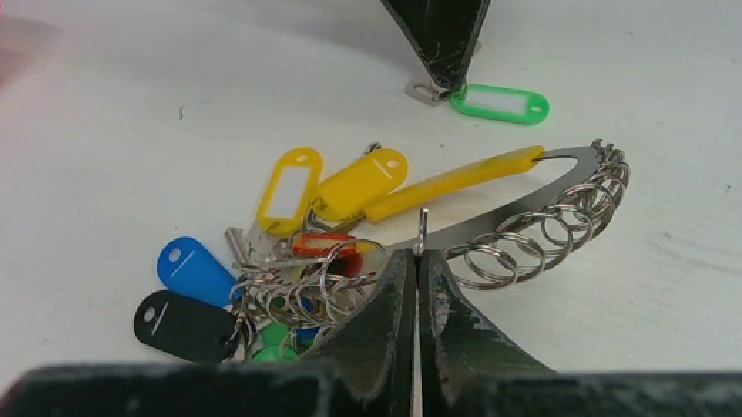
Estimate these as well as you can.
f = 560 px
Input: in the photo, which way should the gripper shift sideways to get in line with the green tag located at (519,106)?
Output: right
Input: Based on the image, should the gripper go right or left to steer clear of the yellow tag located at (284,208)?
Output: right
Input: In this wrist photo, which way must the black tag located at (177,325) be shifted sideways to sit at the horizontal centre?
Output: right
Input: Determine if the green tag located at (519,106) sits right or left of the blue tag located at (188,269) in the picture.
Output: right
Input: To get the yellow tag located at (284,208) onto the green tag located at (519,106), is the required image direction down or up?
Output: up
